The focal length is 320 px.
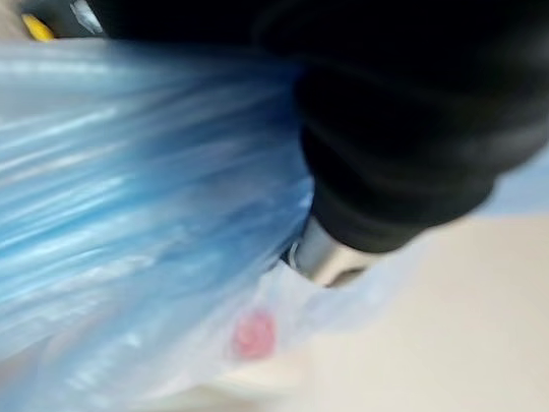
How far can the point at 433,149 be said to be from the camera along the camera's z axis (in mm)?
88

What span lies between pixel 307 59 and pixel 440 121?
0.120 feet

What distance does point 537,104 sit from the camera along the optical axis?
8.2 cm

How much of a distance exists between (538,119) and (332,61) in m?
0.061

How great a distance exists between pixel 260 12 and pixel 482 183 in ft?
0.298

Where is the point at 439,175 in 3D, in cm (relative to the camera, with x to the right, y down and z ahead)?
(5.1, -0.9, 9.9)

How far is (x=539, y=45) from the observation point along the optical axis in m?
0.073

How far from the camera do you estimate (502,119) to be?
0.082 m

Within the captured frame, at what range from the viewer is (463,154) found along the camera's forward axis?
0.088 m

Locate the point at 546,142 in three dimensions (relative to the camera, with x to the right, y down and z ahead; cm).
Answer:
(9.0, -2.1, 10.7)

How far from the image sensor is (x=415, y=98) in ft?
0.253

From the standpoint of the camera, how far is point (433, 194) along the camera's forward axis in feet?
0.369

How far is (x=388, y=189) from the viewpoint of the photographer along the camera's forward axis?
113mm

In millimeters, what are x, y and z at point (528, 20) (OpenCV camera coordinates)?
(54, -39, 69)

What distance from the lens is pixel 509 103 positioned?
79 millimetres
